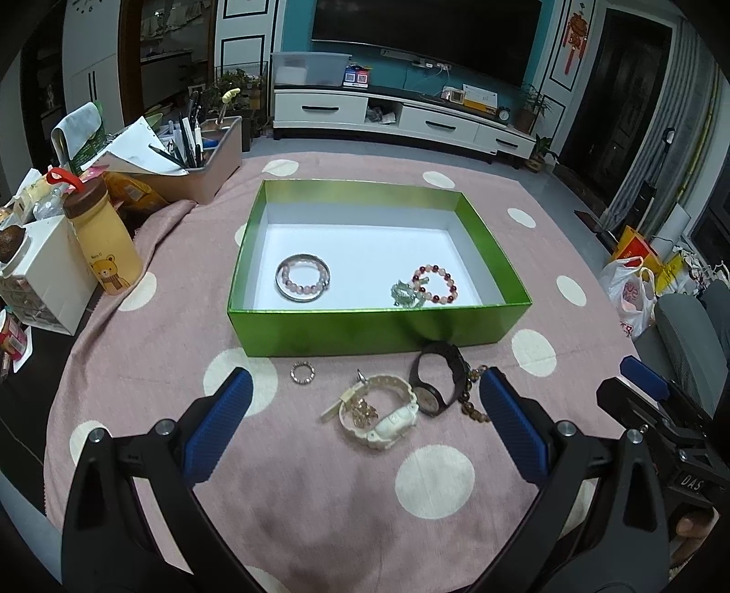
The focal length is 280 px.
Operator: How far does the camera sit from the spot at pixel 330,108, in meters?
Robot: The camera is 1.523 meters from the spot at pixel 330,108.
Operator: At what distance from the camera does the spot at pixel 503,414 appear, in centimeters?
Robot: Roughly 8.5 centimeters.
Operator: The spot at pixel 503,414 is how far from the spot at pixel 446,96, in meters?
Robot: ~2.303 meters
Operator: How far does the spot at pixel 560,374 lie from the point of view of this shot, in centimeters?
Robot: Estimated at 27.7 centimeters.
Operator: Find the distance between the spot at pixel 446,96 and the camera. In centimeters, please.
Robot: Maybe 171.2 centimeters.
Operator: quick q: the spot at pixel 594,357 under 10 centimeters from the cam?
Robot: nope
